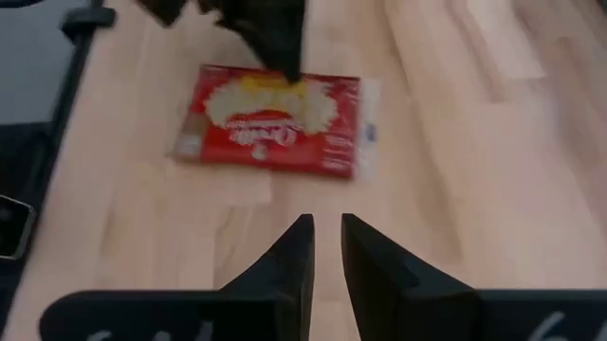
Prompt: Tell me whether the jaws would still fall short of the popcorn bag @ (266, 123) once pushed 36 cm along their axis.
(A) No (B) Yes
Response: (A)

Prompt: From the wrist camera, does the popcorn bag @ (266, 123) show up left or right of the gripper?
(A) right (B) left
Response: (B)

